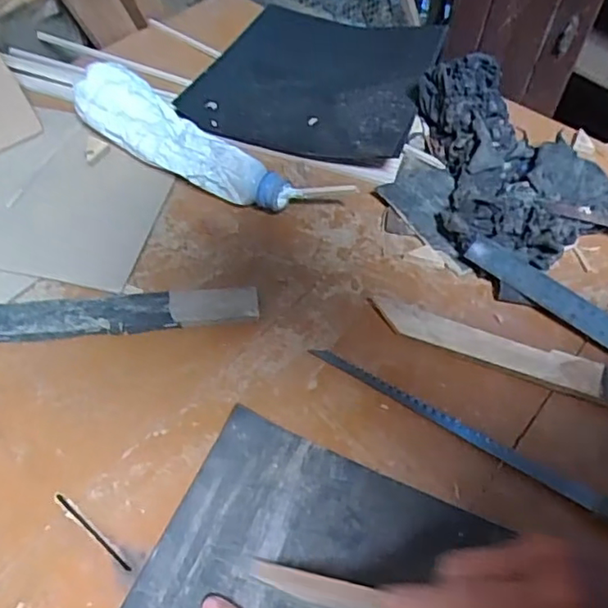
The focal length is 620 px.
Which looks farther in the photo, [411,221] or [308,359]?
[411,221]

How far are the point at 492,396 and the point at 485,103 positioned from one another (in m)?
0.296

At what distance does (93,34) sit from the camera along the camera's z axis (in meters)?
0.684

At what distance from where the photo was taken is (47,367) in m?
0.442

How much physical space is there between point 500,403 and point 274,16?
53.9cm

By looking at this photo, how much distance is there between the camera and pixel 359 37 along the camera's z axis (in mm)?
730

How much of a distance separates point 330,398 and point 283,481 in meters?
0.072

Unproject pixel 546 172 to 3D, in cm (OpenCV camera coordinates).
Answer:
(22.1, -12.0, 55.9)

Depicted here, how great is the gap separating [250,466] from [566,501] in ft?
0.697

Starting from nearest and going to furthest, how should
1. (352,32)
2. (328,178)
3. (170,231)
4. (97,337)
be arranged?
(97,337) < (170,231) < (328,178) < (352,32)

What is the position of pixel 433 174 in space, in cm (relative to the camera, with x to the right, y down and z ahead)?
(12.4, -12.5, 59.2)

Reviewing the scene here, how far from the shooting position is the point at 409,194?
57.3 centimetres

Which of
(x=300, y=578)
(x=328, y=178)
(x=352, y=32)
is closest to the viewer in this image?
(x=300, y=578)

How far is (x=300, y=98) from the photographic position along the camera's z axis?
2.123 ft

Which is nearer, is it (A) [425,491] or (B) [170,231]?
(A) [425,491]

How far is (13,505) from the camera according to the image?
1.268 feet

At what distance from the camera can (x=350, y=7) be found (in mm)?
1507

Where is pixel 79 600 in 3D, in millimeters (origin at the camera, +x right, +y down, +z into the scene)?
(-130, 172, 358)

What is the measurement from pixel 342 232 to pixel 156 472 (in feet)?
0.861

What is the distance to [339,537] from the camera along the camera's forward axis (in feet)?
1.281

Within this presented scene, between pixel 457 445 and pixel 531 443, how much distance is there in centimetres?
6.7

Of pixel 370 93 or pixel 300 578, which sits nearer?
pixel 300 578

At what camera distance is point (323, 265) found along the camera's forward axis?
52.5cm
